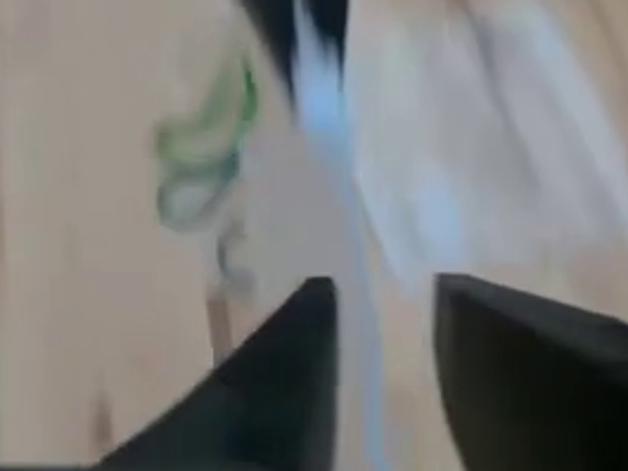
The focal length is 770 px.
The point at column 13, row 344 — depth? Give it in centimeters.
34.6 centimeters
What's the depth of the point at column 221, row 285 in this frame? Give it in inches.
14.4 inches
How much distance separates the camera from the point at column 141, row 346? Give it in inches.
13.8 inches
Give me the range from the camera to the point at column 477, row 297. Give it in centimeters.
9.6 centimeters
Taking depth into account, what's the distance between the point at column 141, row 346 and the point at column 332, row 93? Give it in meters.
0.245 meters
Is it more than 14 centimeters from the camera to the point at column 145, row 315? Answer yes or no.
yes
